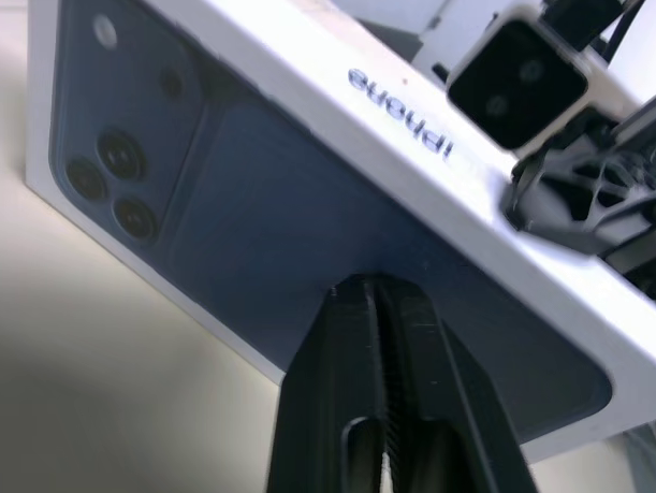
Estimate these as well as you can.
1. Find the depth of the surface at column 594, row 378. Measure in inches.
~3.7 inches
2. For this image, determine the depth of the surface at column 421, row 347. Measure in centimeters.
~6.6 centimeters
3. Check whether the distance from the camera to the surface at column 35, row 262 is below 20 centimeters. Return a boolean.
true
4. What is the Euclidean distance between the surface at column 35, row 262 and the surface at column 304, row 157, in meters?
~0.100 meters
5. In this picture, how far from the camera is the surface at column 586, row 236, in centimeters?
~9.1 centimeters
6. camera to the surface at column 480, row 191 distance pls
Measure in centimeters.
~8.8 centimeters
